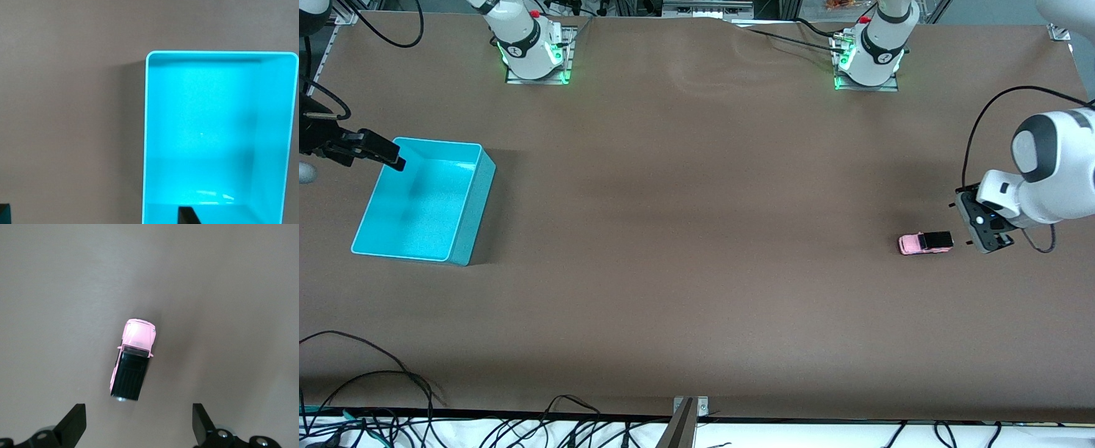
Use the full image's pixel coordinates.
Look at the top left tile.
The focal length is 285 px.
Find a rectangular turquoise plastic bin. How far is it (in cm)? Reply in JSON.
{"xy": [276, 143], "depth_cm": 49.3}
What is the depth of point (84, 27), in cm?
54.0
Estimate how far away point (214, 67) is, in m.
0.543
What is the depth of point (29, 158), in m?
0.583
